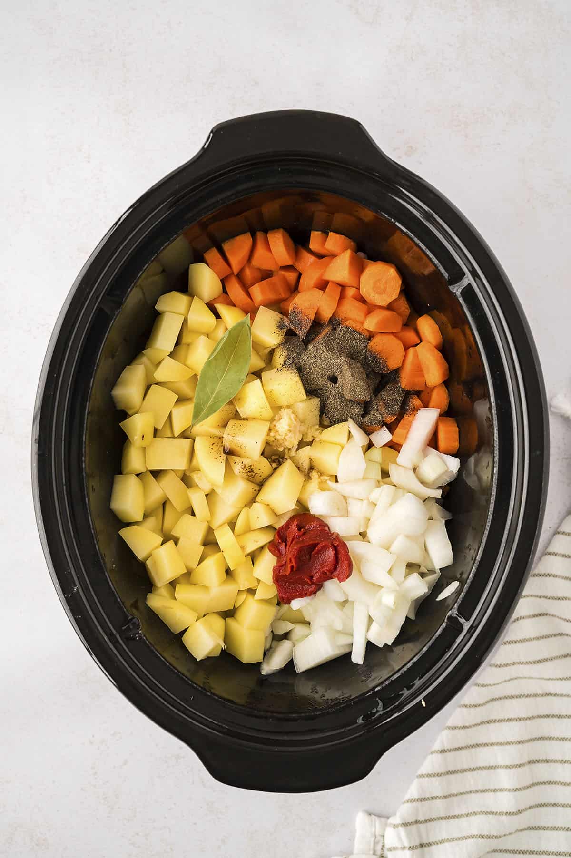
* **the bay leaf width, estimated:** 2.2 centimeters
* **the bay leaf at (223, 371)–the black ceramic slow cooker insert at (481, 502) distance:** 15.4 centimeters
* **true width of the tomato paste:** 4.6 centimeters
